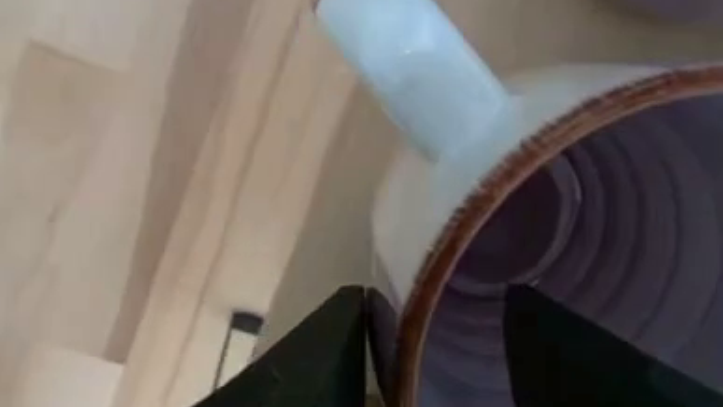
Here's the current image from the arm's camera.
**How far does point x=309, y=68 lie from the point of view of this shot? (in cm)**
30.7 cm

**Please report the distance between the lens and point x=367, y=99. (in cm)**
31.5 cm

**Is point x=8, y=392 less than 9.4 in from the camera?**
no

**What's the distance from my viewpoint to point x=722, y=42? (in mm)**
326 mm

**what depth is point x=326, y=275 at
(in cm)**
33.4 cm

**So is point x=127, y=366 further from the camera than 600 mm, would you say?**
no

